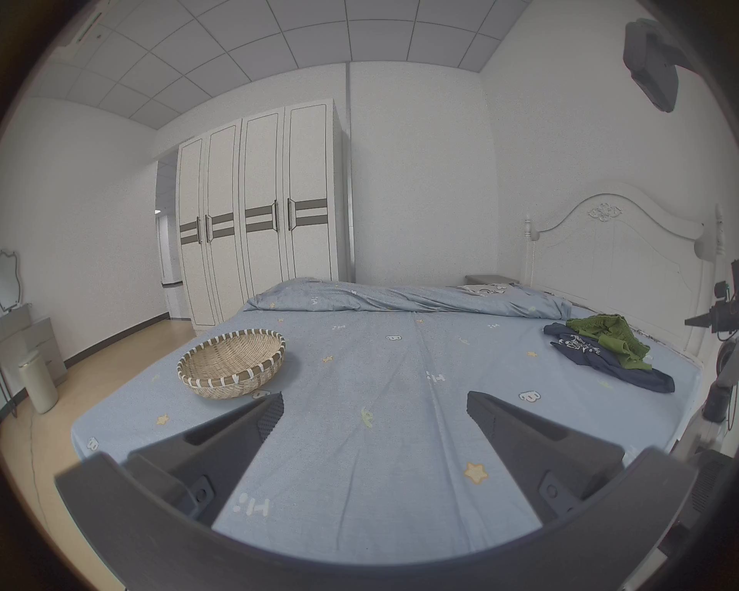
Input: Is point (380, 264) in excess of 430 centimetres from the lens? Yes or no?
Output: No
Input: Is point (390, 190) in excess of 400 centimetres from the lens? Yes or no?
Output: No
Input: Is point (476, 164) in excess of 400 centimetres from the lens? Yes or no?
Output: No
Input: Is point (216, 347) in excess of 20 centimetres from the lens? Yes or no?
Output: Yes
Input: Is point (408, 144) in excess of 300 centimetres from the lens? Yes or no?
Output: No
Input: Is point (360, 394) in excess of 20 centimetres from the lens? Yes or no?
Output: Yes
